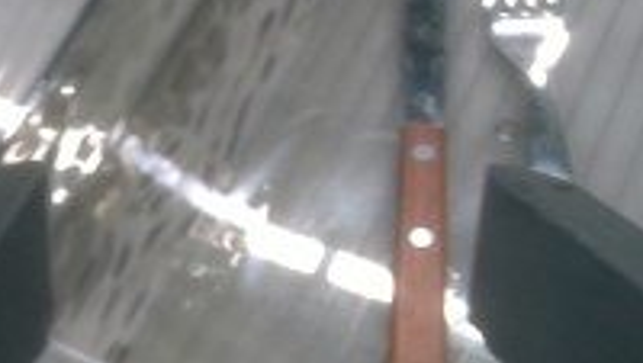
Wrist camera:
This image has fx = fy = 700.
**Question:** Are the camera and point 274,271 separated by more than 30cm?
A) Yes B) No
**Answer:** B)

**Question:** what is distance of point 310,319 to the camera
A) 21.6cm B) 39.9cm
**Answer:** A)

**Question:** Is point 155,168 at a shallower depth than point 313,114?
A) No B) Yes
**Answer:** B)

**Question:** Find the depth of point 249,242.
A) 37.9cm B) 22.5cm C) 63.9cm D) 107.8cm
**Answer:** B)

